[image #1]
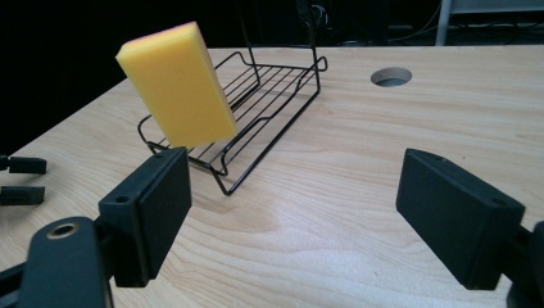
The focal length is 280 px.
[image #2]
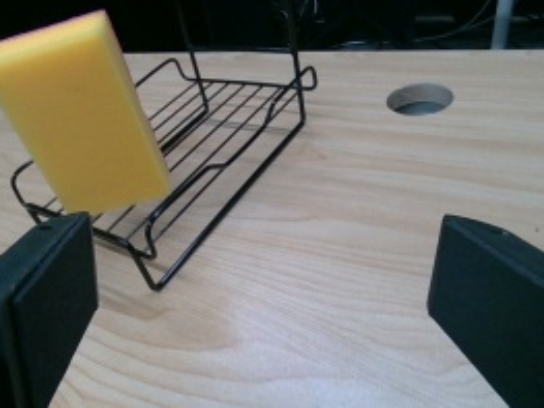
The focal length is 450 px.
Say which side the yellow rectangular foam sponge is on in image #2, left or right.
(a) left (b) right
(a) left
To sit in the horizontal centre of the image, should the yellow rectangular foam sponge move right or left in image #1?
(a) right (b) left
(a) right
